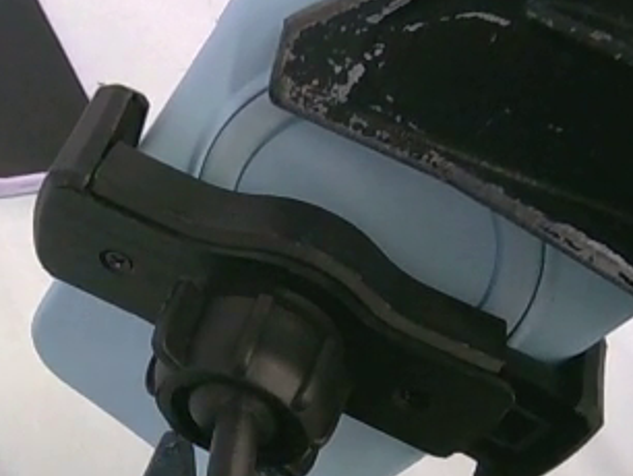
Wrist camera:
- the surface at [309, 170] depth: 12 cm.
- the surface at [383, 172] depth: 12 cm.
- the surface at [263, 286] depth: 12 cm.
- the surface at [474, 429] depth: 13 cm.
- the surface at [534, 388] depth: 13 cm.
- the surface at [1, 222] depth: 37 cm.
